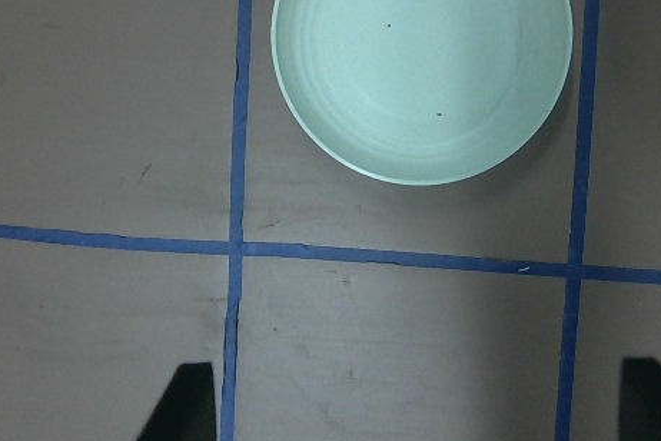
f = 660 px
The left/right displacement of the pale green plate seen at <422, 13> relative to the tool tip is 3.0 centimeters right.
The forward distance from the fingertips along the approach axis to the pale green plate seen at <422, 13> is 31.3 centimeters.
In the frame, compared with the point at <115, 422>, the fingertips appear higher.
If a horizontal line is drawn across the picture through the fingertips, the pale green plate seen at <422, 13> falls above it.
